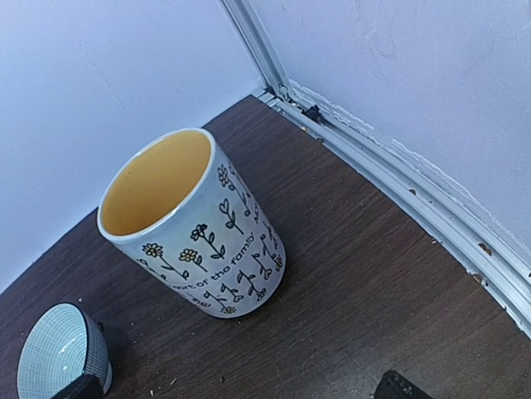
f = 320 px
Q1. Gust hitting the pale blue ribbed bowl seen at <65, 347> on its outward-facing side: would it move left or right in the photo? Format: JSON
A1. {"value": "right"}

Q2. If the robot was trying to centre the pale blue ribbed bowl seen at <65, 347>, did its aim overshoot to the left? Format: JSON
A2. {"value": "no"}

